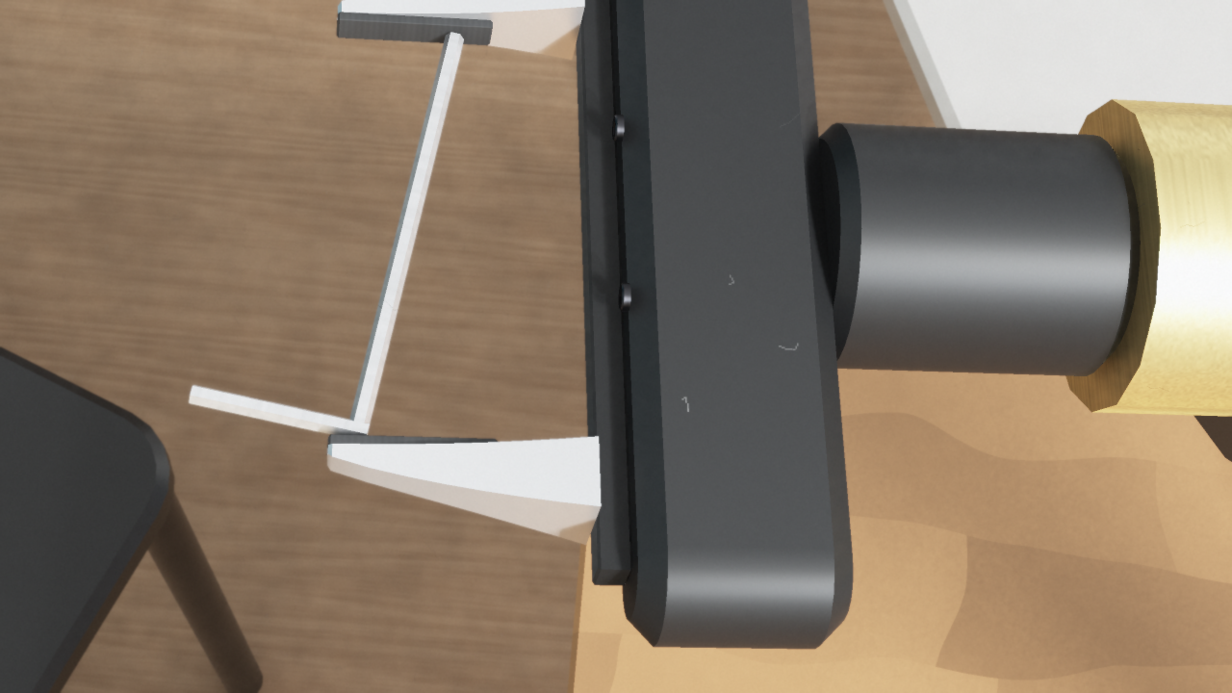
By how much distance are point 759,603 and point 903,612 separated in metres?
0.384

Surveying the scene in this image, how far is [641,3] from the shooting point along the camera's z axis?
42.4 cm

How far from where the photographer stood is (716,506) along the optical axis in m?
0.383

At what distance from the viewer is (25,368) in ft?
4.076

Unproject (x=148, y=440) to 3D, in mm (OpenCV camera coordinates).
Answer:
(-249, 50, 1229)

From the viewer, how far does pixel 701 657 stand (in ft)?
2.456

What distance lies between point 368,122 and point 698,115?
142.3 cm

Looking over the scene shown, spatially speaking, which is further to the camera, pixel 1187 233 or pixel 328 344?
pixel 328 344

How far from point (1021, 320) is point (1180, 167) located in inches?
1.52

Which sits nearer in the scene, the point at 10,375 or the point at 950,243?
the point at 950,243

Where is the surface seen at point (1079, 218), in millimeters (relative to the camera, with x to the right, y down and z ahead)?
(82, -23, 407)

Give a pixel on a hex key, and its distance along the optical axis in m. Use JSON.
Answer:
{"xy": [389, 289], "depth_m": 0.405}

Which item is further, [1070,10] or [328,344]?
[328,344]

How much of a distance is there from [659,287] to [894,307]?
0.042m

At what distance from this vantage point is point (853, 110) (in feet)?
6.012

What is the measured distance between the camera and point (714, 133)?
414 mm

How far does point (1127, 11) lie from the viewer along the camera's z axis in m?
1.343

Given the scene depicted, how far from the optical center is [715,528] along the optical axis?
382 mm
